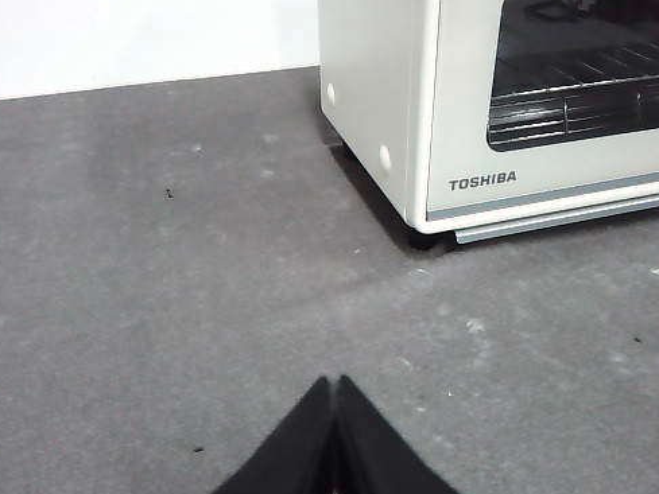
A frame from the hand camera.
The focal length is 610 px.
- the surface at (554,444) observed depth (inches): 10.2
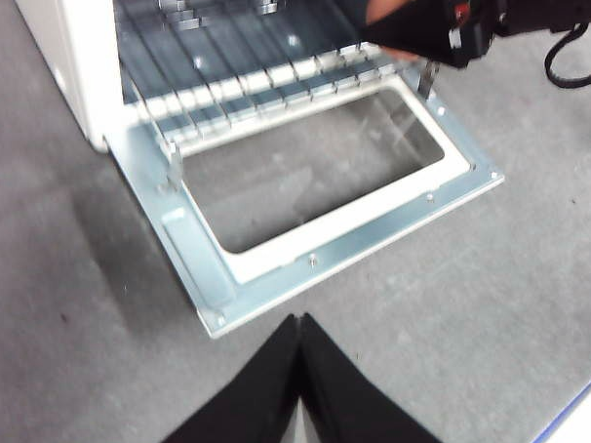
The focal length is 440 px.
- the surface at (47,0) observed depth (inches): 9.2
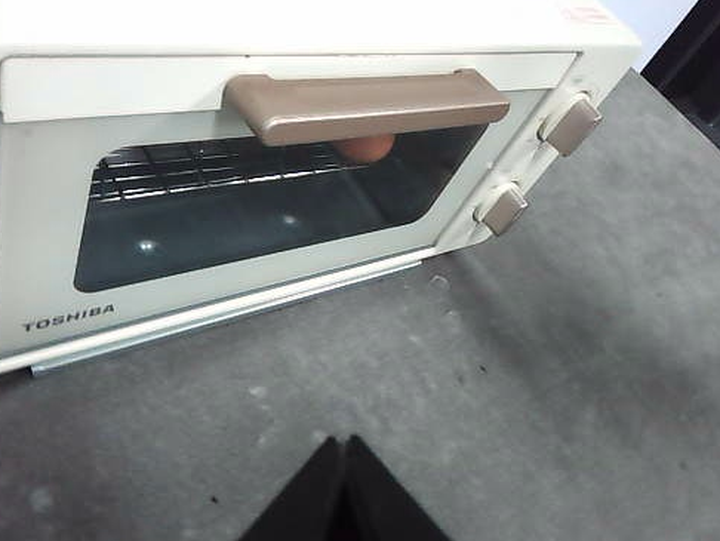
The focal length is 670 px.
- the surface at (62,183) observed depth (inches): 9.4
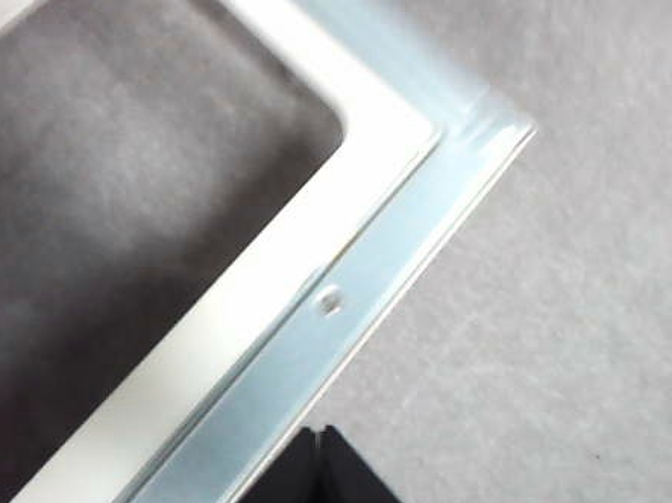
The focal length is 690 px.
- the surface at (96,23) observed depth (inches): 9.4
